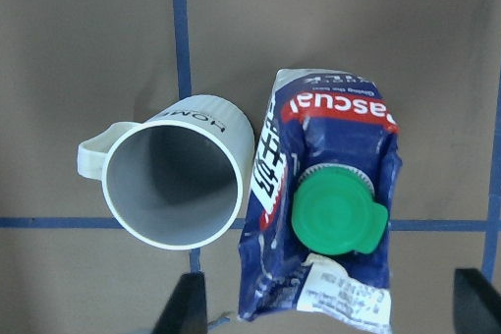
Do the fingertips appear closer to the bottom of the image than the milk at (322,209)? yes
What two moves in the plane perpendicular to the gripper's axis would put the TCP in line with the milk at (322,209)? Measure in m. left: 0.002 m and up: 0.026 m
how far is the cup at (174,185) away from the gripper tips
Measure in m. 0.214 m
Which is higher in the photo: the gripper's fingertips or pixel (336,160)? pixel (336,160)
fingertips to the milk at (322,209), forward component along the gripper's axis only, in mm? 8 mm
